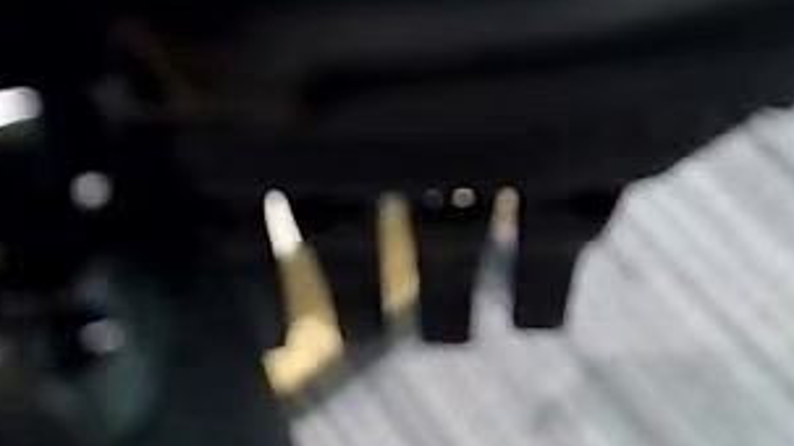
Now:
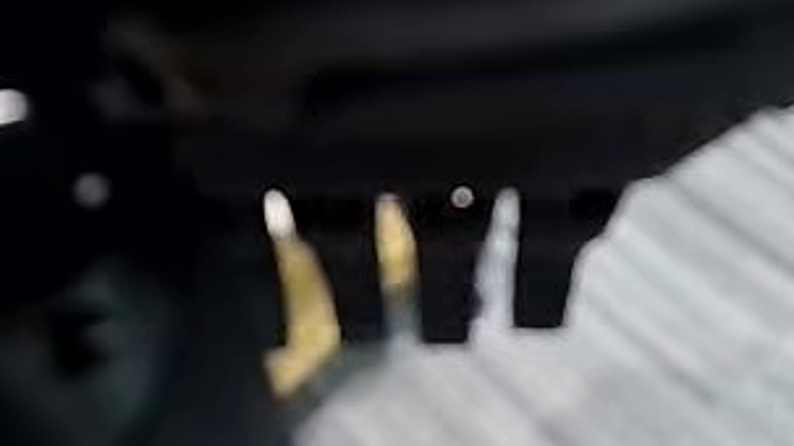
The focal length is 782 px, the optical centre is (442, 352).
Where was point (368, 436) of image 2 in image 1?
[431, 388]
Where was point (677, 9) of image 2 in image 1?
on the gripper
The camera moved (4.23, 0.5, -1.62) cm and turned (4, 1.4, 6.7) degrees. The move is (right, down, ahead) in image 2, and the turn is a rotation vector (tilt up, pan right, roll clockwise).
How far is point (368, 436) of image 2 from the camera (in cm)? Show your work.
Match in image 1: (431, 388)
Lens distortion: small
With the camera's turn undone = (431, 388) rotated by (-4, -1.4, -6.7) degrees = (419, 445)
Parallax in x = 419 - 368 = 51 px
Pixels from centre = 419 - 442 = -23 px
Depth = (focal length × move right - pixels from centre × move ahead) / parallax = (782 × 4.23 - (-23) × (-1.62)) / 51 = (3307.86 - 37.26) / 51 = 3270.6 / 51 = 64.1 cm
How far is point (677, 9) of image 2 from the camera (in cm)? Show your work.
Match in image 1: it moves with the camera, so can't triangulate
Depth by eye ≈ 4.9 cm
